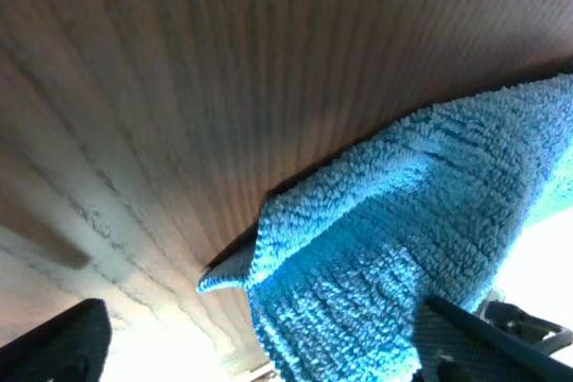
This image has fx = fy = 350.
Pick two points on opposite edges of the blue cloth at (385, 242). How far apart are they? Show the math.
Actual span ≈ 12.3 cm
Edges: (270, 359), (548, 80)
Apparent span = √((548 − 270)² + (359 − 80)²) = 394 px
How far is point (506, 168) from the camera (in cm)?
9.4
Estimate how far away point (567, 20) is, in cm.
10.2
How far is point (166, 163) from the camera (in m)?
0.072
